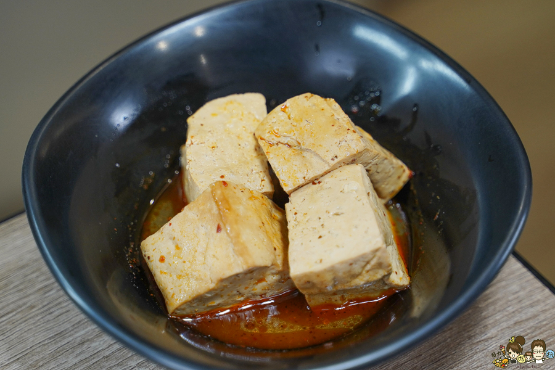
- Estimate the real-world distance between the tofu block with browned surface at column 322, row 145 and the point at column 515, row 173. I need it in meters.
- 0.056 m
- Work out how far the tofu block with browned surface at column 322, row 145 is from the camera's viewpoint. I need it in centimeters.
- 20.0 cm
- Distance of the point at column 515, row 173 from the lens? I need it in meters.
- 0.179 m
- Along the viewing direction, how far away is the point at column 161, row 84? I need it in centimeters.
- 22.9 cm
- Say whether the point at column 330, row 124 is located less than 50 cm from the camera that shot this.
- Yes
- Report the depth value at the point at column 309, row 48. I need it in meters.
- 0.235 m
